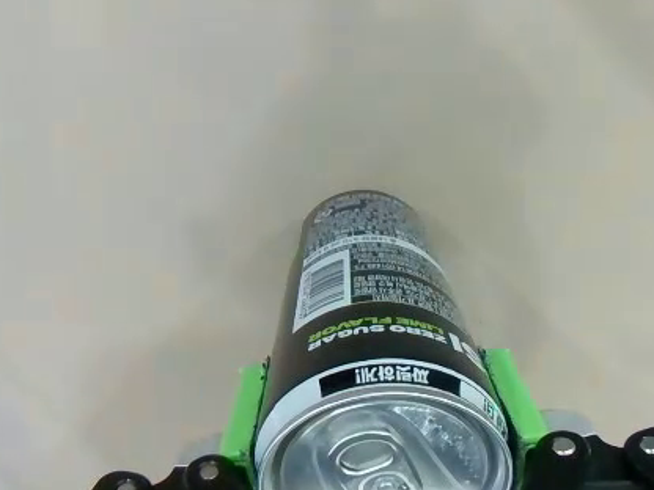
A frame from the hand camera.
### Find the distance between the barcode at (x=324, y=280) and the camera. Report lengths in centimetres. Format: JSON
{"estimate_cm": 14.9}

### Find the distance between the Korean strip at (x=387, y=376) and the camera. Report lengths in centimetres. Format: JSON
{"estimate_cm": 10.6}

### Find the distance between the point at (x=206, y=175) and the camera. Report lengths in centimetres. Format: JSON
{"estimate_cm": 24.1}

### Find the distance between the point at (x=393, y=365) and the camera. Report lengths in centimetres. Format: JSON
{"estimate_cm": 10.8}

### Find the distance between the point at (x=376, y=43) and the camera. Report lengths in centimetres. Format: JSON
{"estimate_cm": 22.3}

